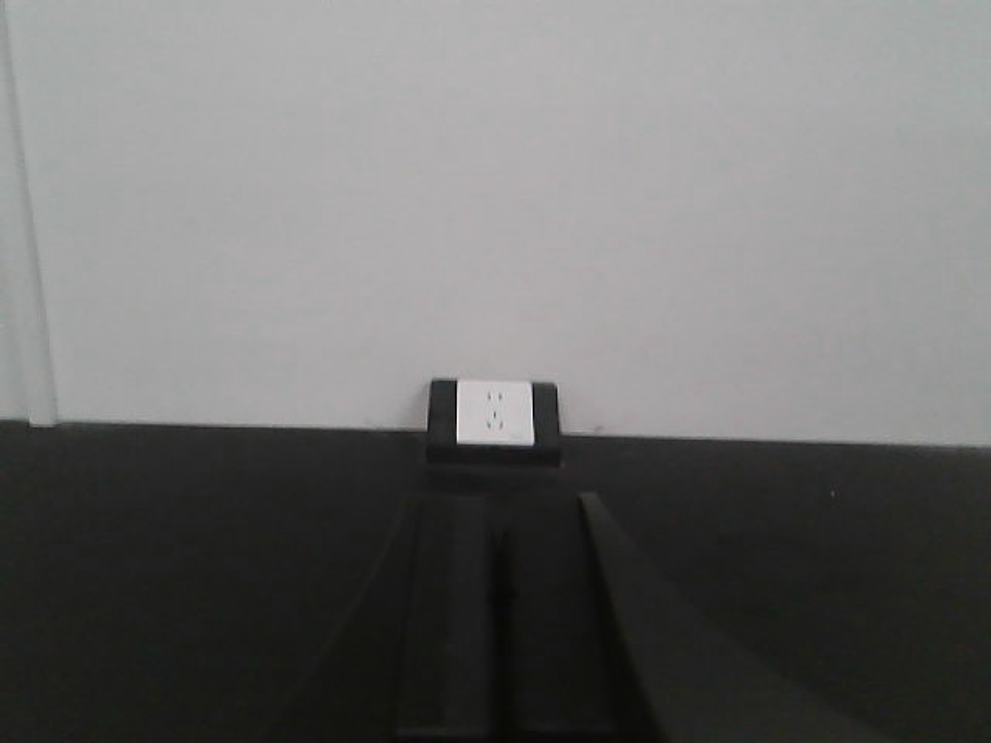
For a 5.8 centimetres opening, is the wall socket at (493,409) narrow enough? No
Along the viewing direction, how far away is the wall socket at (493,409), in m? The z-distance from the camera to the wall socket at (493,409) is 0.85 metres.
